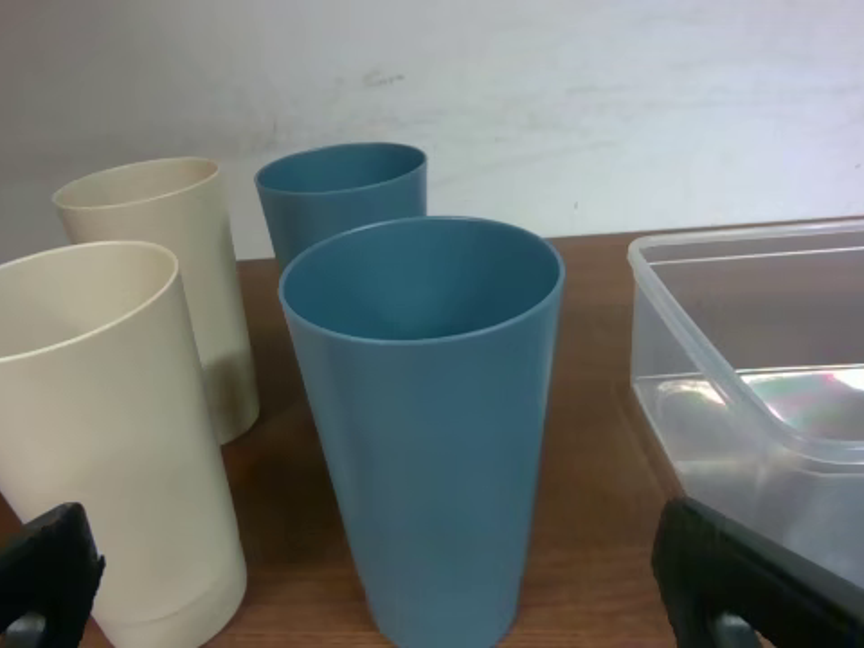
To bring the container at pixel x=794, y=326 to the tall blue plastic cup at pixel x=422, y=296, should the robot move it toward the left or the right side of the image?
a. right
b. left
b. left
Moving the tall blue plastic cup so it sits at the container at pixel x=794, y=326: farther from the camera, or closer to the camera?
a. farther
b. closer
a. farther
